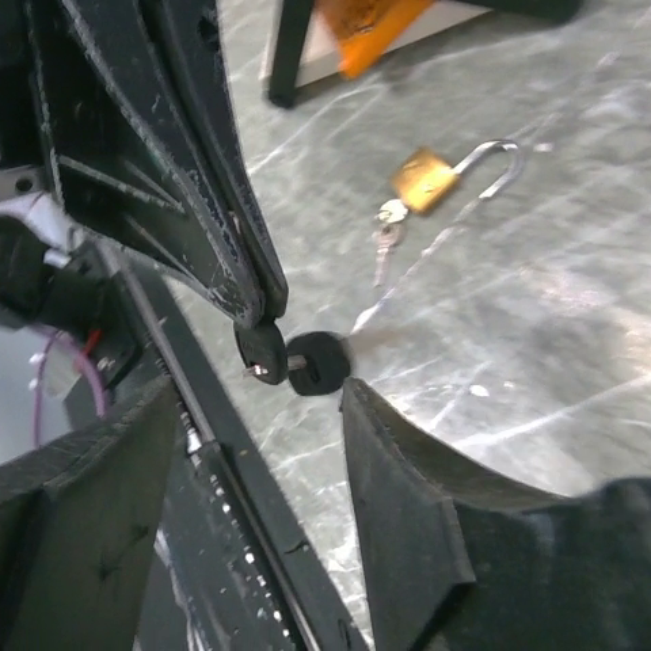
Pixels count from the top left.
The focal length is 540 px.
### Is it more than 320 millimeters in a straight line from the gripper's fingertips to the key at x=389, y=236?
No

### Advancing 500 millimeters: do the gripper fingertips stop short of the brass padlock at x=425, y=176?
No

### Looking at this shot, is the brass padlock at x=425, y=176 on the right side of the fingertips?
Yes

